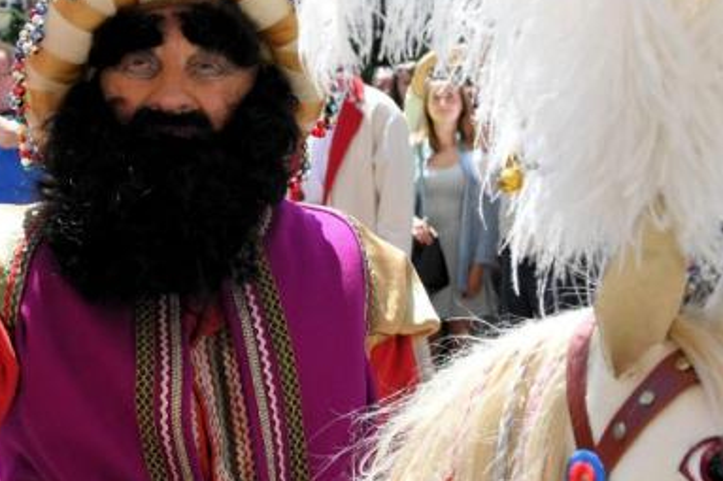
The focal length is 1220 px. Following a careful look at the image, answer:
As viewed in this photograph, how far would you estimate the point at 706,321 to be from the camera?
119 cm

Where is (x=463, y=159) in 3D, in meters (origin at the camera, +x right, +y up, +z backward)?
(0.46, 0.37, -5.60)

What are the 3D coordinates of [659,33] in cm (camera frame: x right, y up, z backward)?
(24, 17, -101)

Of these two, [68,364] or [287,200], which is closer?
[68,364]

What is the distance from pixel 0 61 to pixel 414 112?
1991mm

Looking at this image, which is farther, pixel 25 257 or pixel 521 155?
pixel 25 257

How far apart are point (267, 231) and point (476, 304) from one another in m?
3.48

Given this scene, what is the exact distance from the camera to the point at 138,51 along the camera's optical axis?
1.95 m

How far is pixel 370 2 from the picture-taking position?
48.7 inches

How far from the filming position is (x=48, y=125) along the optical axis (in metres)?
2.04

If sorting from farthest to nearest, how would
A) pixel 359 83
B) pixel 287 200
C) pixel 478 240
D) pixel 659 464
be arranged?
pixel 478 240 → pixel 359 83 → pixel 287 200 → pixel 659 464

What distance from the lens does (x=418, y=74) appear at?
14.4 feet

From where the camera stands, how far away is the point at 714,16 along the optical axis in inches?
40.1

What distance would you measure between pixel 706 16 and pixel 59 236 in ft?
3.73

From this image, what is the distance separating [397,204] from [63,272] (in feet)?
10.4

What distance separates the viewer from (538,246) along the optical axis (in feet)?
3.90

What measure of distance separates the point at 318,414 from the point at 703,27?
1.00m

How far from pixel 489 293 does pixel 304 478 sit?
365 cm

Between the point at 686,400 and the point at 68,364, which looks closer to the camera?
the point at 686,400

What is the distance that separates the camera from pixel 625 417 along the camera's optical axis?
1.16 meters

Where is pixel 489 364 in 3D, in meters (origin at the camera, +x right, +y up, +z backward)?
(0.14, -0.13, -1.32)

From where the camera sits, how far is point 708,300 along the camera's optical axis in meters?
1.20

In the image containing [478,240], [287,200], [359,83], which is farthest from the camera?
[478,240]
